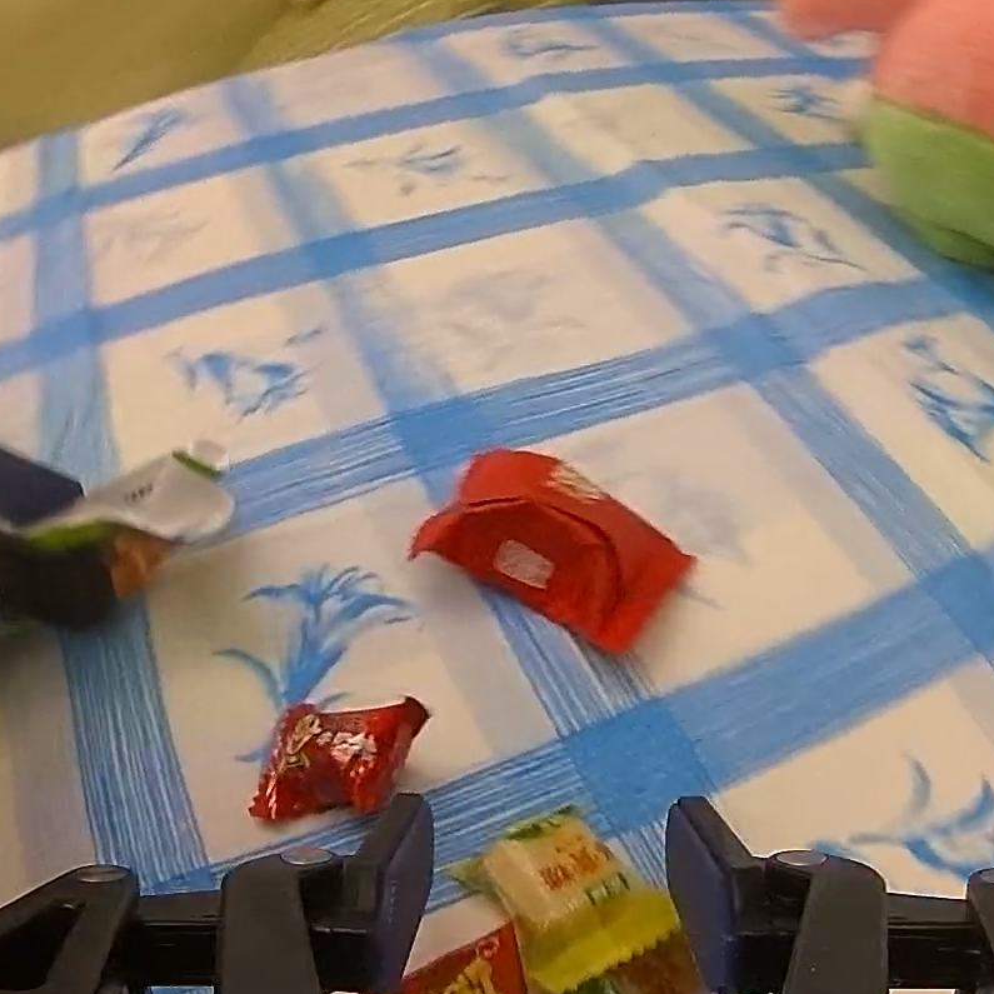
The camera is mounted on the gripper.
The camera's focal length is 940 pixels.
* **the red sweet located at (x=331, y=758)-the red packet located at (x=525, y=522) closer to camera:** The red sweet.
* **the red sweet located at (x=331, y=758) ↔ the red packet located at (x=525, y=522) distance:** 7.5 cm.
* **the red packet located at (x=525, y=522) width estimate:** 3.4 cm.
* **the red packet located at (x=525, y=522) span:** 5.8 cm.
